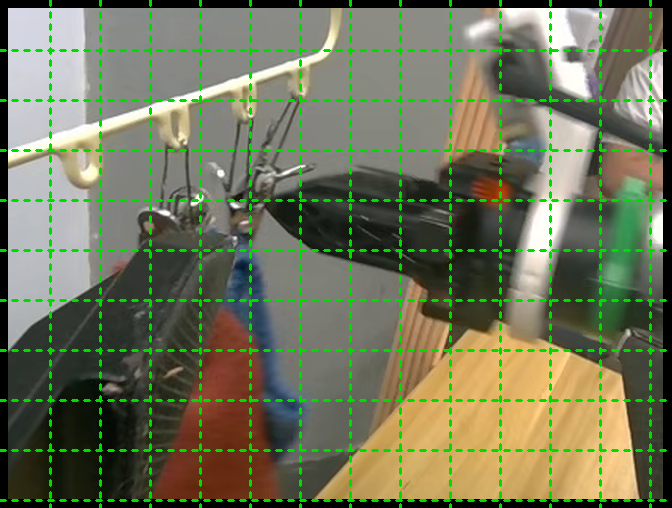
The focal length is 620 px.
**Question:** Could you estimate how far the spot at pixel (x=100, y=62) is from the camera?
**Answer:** I'd estimate 79.6 centimeters.

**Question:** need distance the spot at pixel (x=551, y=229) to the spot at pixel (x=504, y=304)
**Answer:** I get 3.1 centimeters.

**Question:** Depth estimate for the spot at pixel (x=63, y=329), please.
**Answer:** About 6.9 centimeters from the camera.

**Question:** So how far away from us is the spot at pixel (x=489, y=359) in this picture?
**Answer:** That's 54.1 centimeters.

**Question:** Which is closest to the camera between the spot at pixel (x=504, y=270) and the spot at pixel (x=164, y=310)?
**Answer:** the spot at pixel (x=164, y=310)

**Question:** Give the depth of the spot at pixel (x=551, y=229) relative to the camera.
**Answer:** 20.2 centimeters from the camera.

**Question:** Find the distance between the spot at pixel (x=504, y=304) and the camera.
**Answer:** 21.3 centimeters or so.

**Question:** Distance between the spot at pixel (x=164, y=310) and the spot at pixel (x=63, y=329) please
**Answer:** It comes to 1.0 centimeters.

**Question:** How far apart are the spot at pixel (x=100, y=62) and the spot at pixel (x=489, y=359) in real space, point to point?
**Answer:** Looks like 59.0 centimeters.

